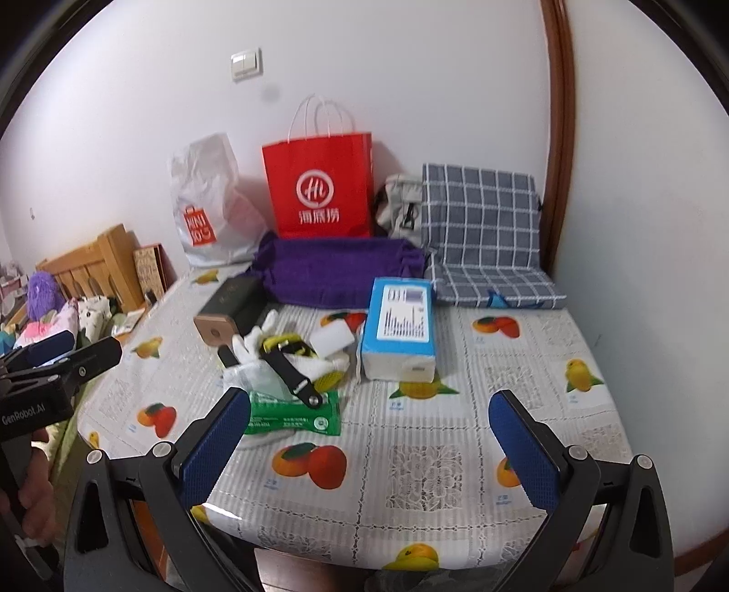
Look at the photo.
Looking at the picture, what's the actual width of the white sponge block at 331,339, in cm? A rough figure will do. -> Somewhere near 5 centimetres.
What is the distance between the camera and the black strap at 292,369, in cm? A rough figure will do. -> Roughly 32 centimetres.
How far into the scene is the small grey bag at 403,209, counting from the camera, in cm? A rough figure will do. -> Around 60 centimetres.
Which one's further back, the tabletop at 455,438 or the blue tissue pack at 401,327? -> The blue tissue pack.
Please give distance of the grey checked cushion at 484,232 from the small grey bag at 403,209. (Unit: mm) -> About 186 millimetres apart.
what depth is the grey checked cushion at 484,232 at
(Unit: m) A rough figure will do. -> It's roughly 0.53 metres from the lens.
